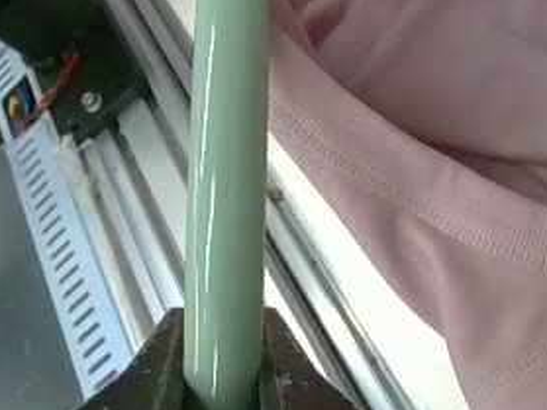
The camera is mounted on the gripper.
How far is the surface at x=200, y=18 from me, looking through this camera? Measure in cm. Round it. Around 12 centimetres.
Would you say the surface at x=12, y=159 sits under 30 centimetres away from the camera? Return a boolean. false
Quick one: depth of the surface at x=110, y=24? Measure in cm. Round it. Maybe 51 centimetres.
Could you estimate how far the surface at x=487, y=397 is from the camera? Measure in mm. Close to 255 millimetres.
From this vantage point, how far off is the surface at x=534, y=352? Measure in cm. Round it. It's about 26 centimetres away.
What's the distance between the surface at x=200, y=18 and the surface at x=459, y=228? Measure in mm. I get 185 millimetres.
